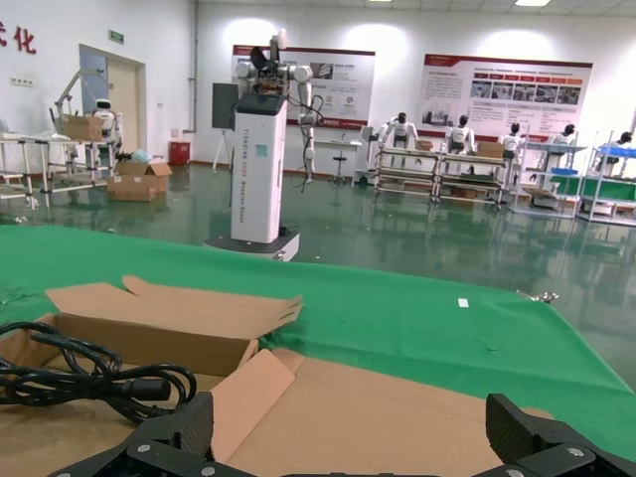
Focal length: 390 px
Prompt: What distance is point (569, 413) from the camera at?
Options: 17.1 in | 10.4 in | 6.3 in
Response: 17.1 in

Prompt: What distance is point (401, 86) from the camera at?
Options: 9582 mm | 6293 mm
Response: 6293 mm

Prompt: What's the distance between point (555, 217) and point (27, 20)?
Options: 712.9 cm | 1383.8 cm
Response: 712.9 cm

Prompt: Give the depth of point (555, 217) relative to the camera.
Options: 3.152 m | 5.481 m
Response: 5.481 m

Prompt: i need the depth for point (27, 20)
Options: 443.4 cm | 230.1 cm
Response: 443.4 cm

